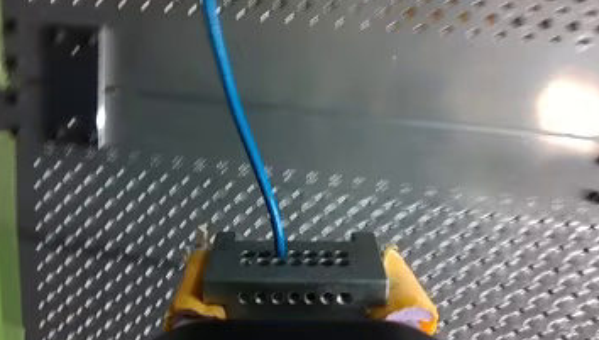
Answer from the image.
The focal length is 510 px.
Query: What depth would a depth sensor at the camera report for the spot at pixel [537, 76] in mm?
Result: about 400 mm
Query: At what distance from the camera does the spot at pixel [48, 249] appear in mm?
Result: about 478 mm
Query: Which one is more in the foreground, the spot at pixel [557, 171] or the spot at pixel [134, 315]?
Result: the spot at pixel [557, 171]
